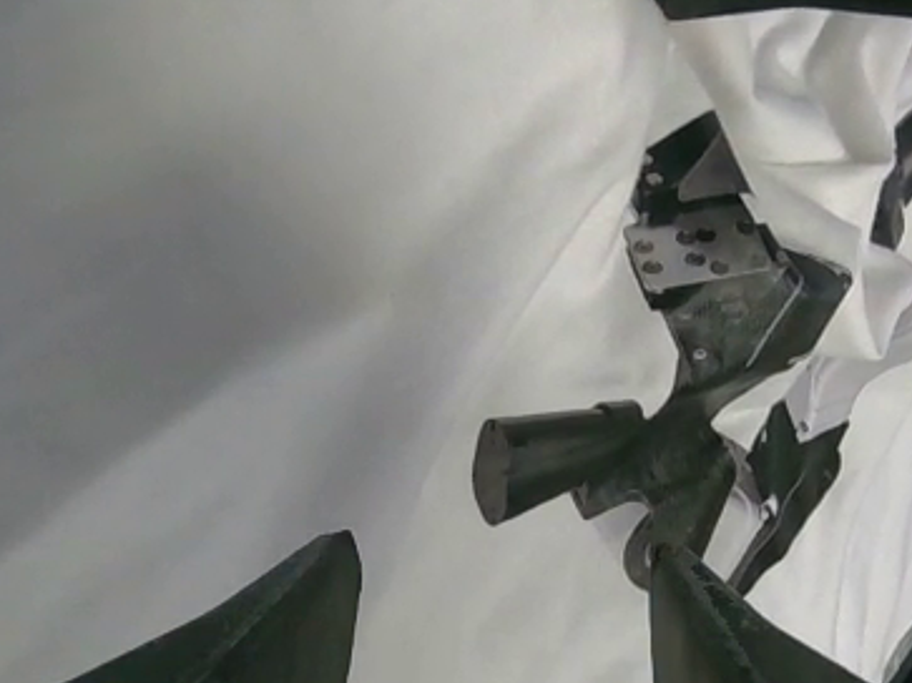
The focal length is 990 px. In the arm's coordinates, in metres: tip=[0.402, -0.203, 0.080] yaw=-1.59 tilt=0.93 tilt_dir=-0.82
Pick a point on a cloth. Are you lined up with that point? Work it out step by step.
Cloth: pixel (187, 174)
Where the gripper would land if lowered straight down: (300, 473)
Gap right in the picture ≈ -0.016 m
Gap up in the picture ≈ 0.057 m
Picture right, in the arm's axes = (cos(yaw), sin(yaw)) = (cos(-1.59), sin(-1.59)) = (-0.019, -1.000)
Picture up, in the arm's axes = (-sin(yaw), cos(yaw)) = (1.000, -0.019)
Move = gap right × picture right + gap up × picture up = -0.016 × (-0.019, -1.000) + 0.057 × (1.000, -0.019) = (0.057, 0.015) m
Target = tip + move = (0.402, -0.203) + (0.057, 0.015) = (0.459, -0.188) m
Length of the move = √(0.057² + 0.015²) = 0.059 m
Lined up (within 0.02 m)? 0.059 ≥ 0.02, so no
